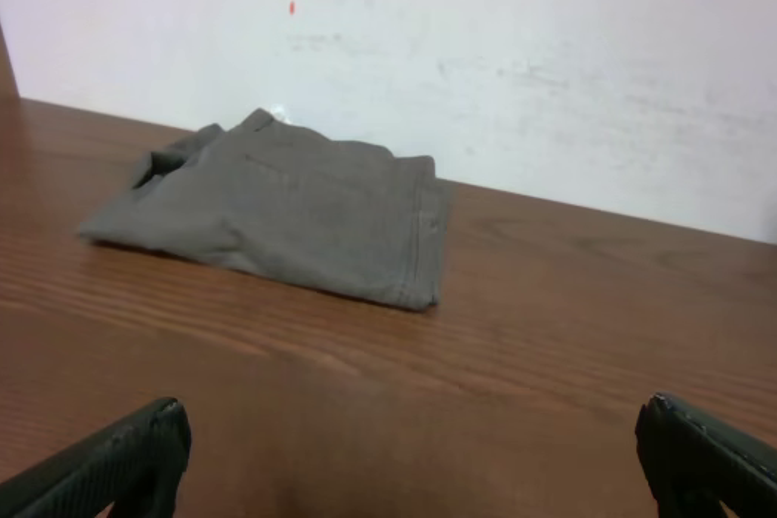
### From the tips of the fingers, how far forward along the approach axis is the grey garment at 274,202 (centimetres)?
33.1

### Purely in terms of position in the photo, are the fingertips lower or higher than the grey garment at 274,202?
lower

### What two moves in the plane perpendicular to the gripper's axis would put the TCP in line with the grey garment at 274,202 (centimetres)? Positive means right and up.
(-12.5, -7.5)

